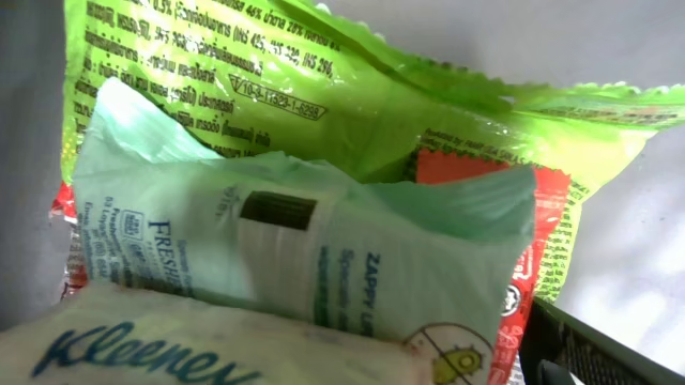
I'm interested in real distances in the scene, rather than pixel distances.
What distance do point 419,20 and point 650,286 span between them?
12.3 centimetres

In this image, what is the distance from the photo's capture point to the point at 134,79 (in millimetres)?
67

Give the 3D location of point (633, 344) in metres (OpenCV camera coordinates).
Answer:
(0.108, 0.056, 0.128)

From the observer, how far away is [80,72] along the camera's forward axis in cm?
6.7

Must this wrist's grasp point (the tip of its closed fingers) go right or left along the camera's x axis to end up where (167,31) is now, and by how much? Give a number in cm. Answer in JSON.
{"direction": "left", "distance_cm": 3.2}

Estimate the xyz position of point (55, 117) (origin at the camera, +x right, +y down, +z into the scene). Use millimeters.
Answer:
(-65, -17, 78)

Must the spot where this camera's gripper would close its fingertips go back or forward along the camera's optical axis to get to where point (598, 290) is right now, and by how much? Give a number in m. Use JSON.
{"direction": "forward", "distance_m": 0.025}

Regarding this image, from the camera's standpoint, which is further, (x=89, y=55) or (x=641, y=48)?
(x=641, y=48)

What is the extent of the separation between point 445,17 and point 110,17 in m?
0.078

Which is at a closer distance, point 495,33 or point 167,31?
point 167,31

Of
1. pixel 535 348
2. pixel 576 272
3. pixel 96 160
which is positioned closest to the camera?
pixel 96 160

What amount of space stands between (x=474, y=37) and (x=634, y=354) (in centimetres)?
8.2

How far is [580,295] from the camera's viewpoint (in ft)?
0.395

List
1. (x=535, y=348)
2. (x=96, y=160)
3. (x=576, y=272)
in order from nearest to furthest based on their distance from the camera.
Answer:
1. (x=96, y=160)
2. (x=535, y=348)
3. (x=576, y=272)

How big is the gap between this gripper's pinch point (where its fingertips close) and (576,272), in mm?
84

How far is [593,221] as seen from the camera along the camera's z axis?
0.114 m

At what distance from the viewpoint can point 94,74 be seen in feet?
0.219

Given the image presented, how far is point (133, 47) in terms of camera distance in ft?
0.214

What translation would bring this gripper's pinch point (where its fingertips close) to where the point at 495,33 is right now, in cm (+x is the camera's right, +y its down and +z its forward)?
(4.3, -7.8, 0.1)

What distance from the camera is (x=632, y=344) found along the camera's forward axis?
128 mm

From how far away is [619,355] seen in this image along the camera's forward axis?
0.063 meters

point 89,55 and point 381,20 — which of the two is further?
point 381,20

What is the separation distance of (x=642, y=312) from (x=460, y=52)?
116 millimetres

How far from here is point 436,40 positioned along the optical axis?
0.312 ft

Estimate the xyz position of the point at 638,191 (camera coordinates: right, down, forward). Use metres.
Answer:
(0.096, 0.000, 0.112)

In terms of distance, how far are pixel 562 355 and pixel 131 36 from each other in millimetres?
110

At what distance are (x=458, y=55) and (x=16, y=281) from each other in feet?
0.428
